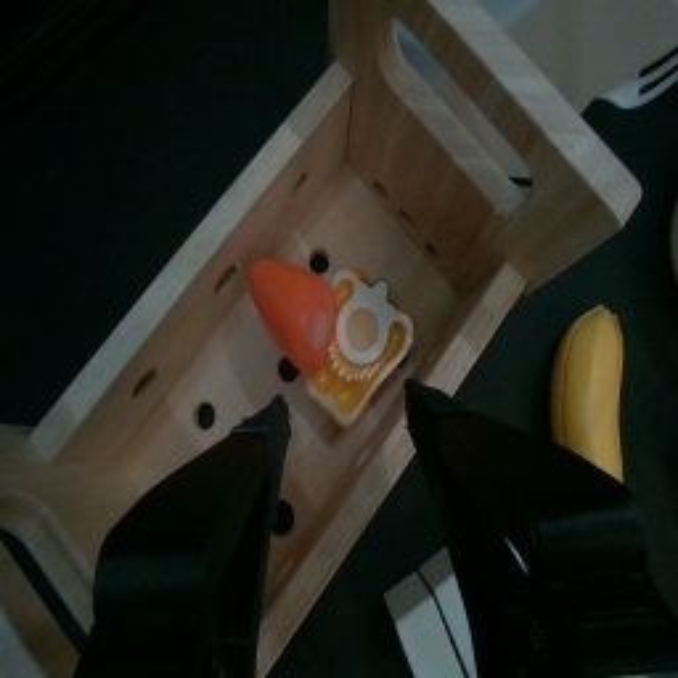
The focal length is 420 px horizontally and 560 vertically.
Of the surface at (599,403) and the surface at (401,456), the more remote from the camera is the surface at (599,403).
The distance between the lens and the surface at (652,501) is 9.7 inches.
The depth at the surface at (297,83) is 11.2 inches.
